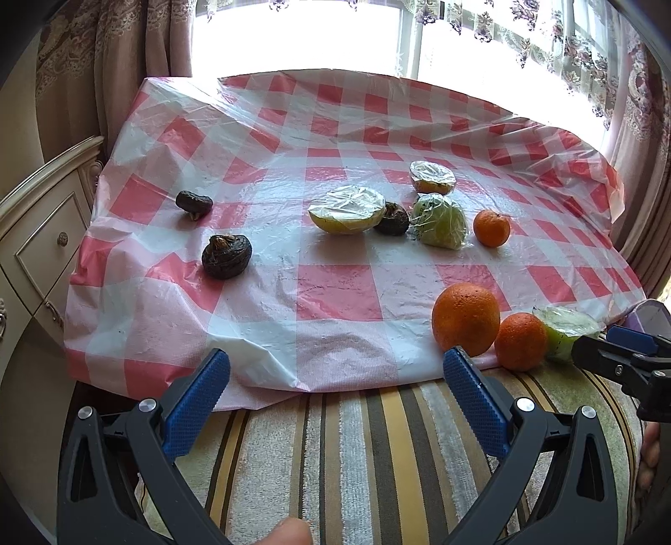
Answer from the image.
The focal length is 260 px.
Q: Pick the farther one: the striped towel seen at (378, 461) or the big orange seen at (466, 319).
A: the big orange
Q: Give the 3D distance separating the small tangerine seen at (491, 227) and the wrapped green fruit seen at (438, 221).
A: around 0.062 meters
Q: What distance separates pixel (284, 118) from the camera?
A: around 0.454 meters
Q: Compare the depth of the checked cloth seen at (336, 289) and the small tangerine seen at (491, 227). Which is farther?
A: the small tangerine
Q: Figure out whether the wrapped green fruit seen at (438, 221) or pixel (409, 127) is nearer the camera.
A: the wrapped green fruit seen at (438, 221)
